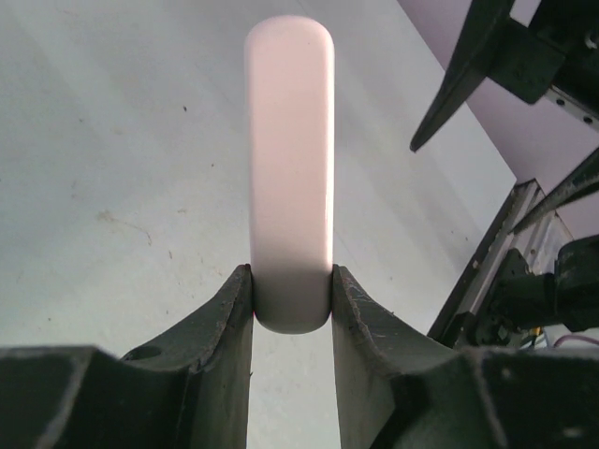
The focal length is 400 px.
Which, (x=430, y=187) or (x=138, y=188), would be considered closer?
(x=138, y=188)

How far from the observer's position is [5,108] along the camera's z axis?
0.872 ft

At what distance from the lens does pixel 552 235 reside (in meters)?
0.689

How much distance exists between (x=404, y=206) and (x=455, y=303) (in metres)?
0.131

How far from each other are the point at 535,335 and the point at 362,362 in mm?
580

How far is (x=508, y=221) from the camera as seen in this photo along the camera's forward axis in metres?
0.620

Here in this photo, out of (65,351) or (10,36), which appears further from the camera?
(10,36)

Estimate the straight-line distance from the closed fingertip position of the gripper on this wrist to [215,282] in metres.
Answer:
0.174

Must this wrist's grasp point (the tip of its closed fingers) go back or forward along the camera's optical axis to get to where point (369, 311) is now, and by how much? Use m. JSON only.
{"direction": "back", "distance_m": 0.052}

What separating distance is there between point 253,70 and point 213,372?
8.8cm

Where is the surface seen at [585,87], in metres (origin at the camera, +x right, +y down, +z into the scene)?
(0.177, -0.085, 0.248)

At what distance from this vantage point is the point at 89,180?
0.924 feet

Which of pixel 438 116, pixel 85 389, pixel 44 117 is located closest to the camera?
pixel 85 389

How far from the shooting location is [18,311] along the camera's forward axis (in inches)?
9.15

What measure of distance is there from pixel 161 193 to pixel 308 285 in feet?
0.702

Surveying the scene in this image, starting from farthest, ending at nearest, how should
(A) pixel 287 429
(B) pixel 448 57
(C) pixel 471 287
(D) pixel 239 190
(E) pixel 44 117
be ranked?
(B) pixel 448 57 > (C) pixel 471 287 > (D) pixel 239 190 > (A) pixel 287 429 > (E) pixel 44 117

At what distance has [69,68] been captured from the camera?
0.989 ft

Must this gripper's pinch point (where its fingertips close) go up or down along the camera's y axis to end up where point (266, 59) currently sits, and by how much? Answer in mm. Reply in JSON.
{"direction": "up", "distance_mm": 66}

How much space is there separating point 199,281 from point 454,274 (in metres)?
0.327

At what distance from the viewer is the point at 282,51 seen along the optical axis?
0.116 meters

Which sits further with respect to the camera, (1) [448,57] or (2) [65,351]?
(1) [448,57]

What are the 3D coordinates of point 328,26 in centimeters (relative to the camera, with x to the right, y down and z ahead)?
(3.8, -25.7, 52.1)

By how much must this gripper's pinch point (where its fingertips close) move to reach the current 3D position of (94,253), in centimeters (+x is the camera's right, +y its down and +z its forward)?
(-13.5, 0.1, 11.8)

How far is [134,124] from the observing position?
1.037 ft

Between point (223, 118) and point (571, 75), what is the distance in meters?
0.268

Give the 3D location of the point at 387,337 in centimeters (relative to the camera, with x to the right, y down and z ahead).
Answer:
(1.8, 2.3, 8.1)

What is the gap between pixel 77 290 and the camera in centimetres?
25.4
